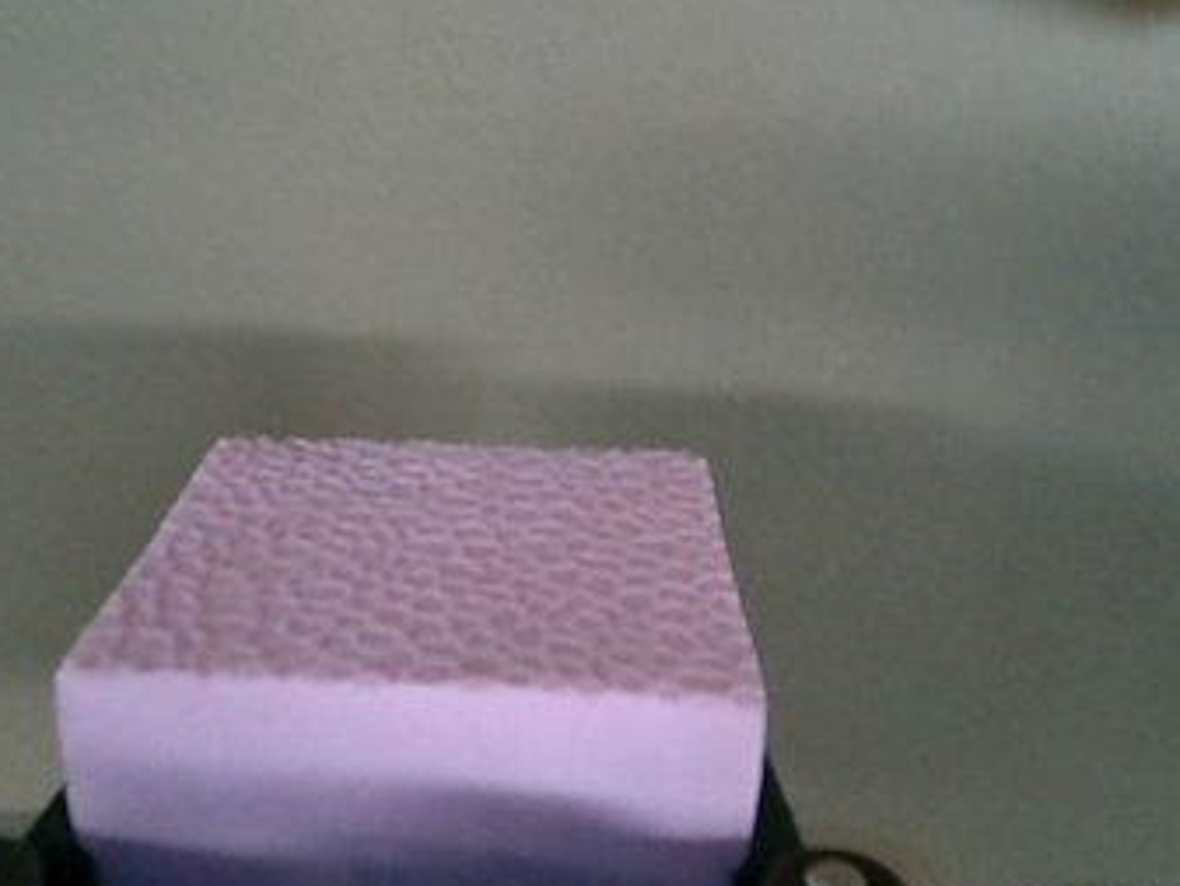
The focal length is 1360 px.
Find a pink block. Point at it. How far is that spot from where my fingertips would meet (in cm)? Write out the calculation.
Where the fingertips would meet: at (440, 790), depth ≈ 16.4 cm
Pink block: at (411, 716), depth ≈ 11.3 cm
Forward = object depth − fingertip depth = 11.3 − 16.4 = -5.1 cm
Right of the fingertips ≈ 0.1 cm
Down from the fingertips ≈ -2.6 cm
Distance = √(forward² + right² + down²) = √((-5.1)² + 0.1² + (-2.6)²) = 5.7 cm
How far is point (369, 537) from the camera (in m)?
0.139
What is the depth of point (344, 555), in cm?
13.4
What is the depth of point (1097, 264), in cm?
23.9
